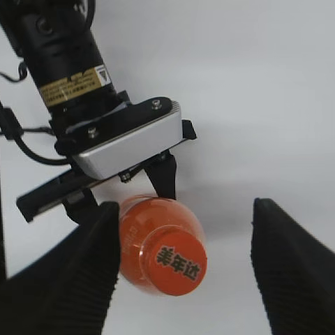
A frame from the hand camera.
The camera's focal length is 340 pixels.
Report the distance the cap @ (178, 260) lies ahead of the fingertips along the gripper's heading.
2.6cm.
